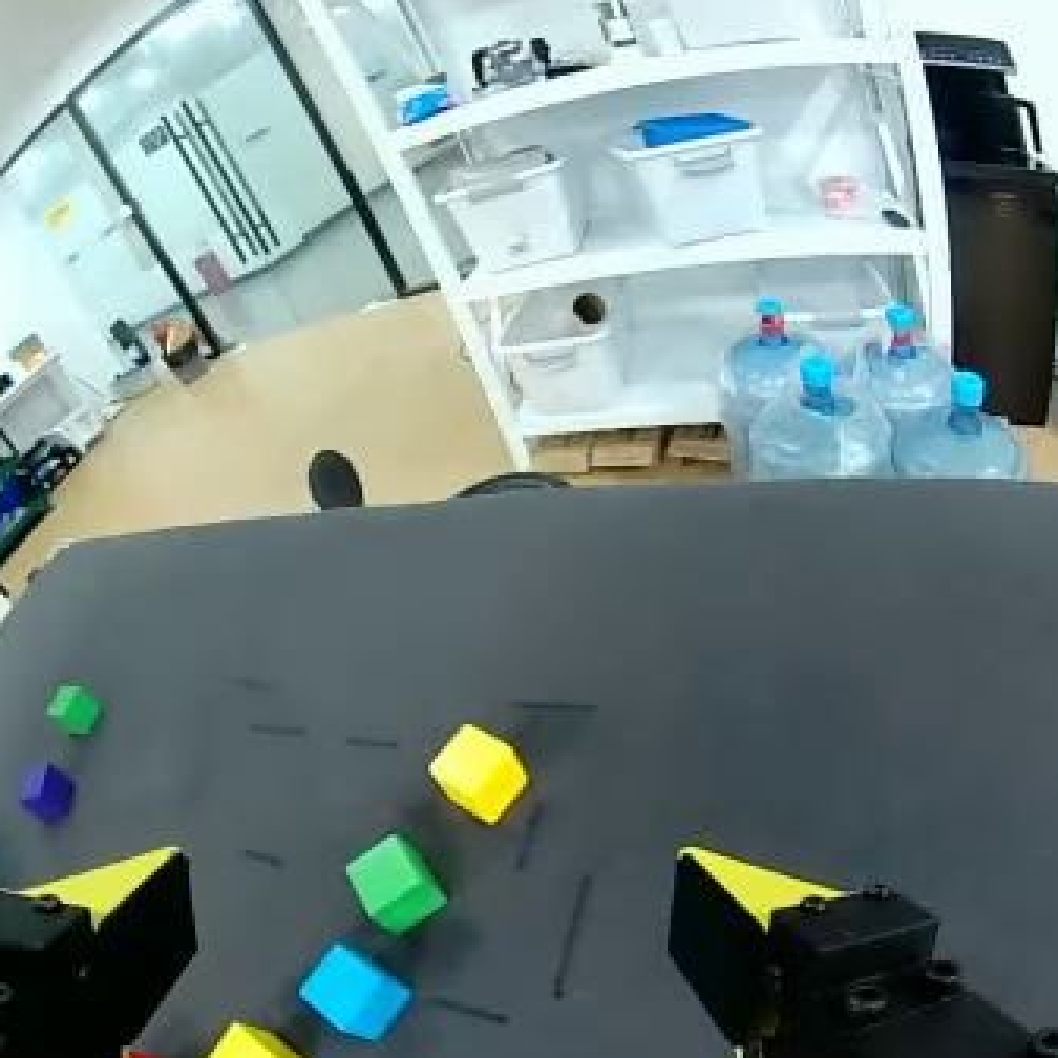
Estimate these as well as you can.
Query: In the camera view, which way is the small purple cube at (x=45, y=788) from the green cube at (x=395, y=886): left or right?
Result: Left
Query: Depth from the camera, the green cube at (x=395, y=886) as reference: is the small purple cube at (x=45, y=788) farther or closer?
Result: Farther
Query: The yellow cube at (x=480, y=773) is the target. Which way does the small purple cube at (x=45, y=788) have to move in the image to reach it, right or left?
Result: Right
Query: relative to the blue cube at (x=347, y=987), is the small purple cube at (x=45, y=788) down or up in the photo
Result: Up
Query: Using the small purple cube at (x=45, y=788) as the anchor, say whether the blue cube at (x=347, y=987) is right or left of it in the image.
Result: Right
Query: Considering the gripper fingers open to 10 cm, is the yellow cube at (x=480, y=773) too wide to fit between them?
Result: Nope
